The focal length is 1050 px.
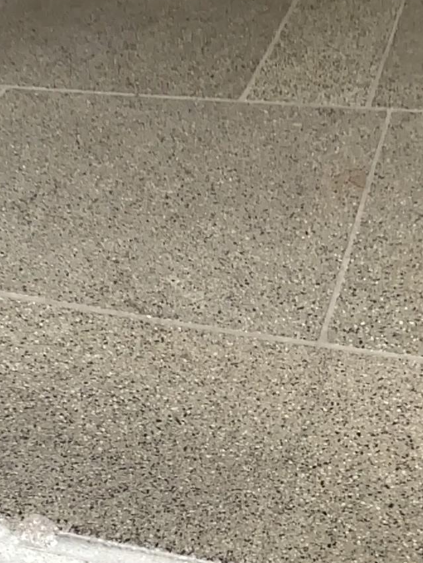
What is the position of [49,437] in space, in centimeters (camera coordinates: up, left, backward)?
(-19, 20, -127)

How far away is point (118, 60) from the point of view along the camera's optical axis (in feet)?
7.41

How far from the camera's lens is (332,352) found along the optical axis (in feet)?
4.51

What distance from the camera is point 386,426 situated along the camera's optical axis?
1245mm

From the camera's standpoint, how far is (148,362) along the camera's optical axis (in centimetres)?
138

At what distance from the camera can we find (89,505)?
117cm

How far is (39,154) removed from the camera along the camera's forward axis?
6.25 feet

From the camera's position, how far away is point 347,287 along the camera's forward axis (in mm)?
1501

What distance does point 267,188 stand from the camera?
175 cm

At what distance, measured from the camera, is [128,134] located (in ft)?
6.41

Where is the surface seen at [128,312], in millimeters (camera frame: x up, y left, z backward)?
(-45, 116, -1482)
